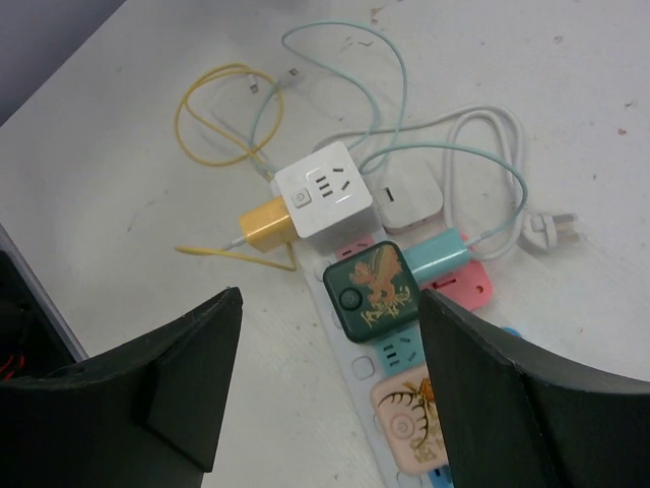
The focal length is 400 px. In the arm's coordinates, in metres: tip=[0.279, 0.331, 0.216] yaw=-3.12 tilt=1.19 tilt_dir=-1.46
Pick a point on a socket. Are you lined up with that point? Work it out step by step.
Socket: pixel (394, 354)
Where the gripper would land, going straight down: (372, 332)
Gap right in the picture ≈ 0.009 m
Gap up in the picture ≈ -0.011 m
Picture right, in the arm's axes = (cos(yaw), sin(yaw)) = (cos(-3.12), sin(-3.12)) = (-1.000, -0.022)
Picture up, in the arm's axes = (-sin(yaw), cos(yaw)) = (0.022, -1.000)
Move = gap right × picture right + gap up × picture up = 0.009 × (-1.000, -0.022) + (-0.011) × (0.022, -1.000) = (-0.009, 0.011) m
Goal = tip + move = (0.279, 0.331) + (-0.009, 0.011) = (0.270, 0.342) m
Distance to move = √((-0.009)² + 0.011²) = 0.014 m
Lined up (within 0.02 m)? 0.014 < 0.02, so yes
